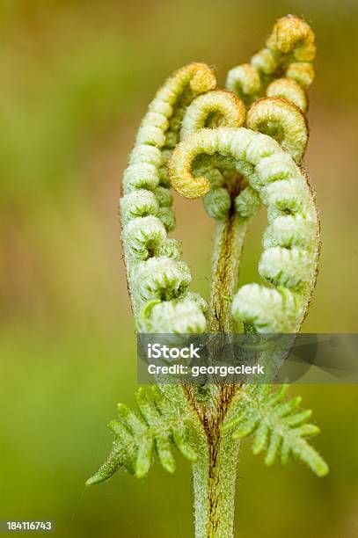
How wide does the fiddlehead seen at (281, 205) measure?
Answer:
0.7 inches.
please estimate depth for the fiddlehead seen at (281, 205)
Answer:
6.8 inches.
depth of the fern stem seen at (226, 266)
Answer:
7.7 inches.
